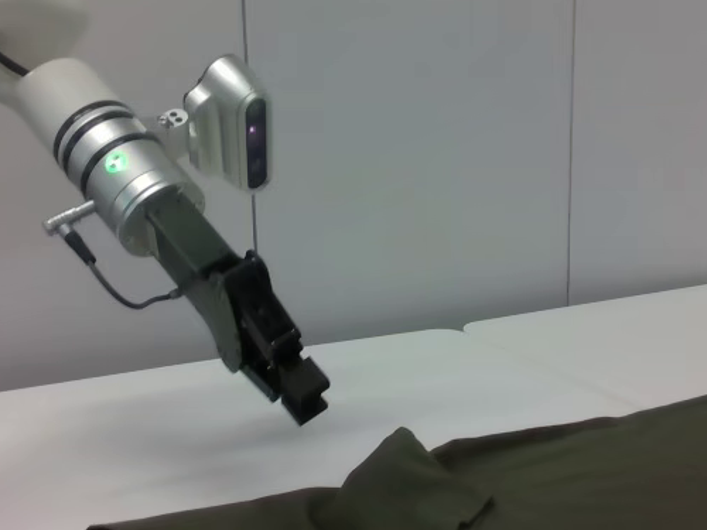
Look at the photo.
<question>Please report how much more distance separates the camera from pixel column 675, row 20 than from pixel column 243, row 202. (Unit: cm) Roughly is fine. Return JSON.</question>
<answer>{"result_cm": 14}</answer>
<question>pixel column 342, row 409 further than 30 centimetres from cam
Return JSON.</question>
<answer>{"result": true}</answer>
<question>How far from the camera would you say pixel column 628, row 129 is in cm? Roughly is fine. Return JSON.</question>
<answer>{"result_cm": 102}</answer>
